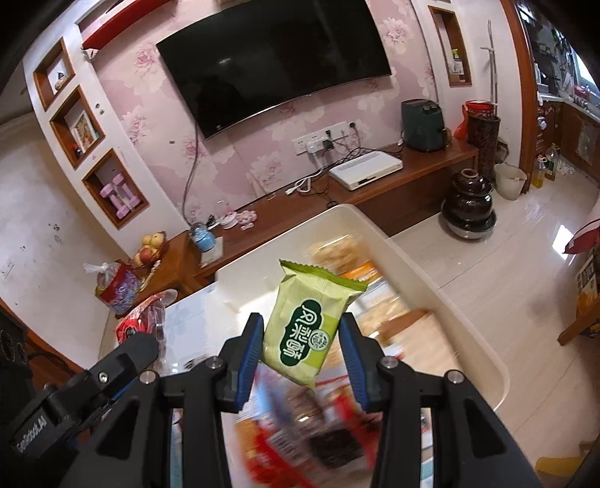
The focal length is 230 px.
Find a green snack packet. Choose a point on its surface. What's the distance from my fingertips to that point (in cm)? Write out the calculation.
Where the fingertips would meet: pixel (302, 321), depth: about 12.9 cm
Green snack packet: pixel (309, 325), depth: about 11.2 cm
Ahead = object depth - fingertip depth = 11.2 - 12.9 = -1.7 cm
Right of the fingertips: about 0.3 cm
Down from the fingertips: about -0.3 cm
Total distance = sqrt(ahead^2 + right^2 + down^2) = sqrt((-1.7)^2 + 0.3^2 + (-0.3)^2) = 1.8 cm
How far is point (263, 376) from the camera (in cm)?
22.1
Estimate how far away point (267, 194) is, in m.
1.285
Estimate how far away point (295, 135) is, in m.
1.108
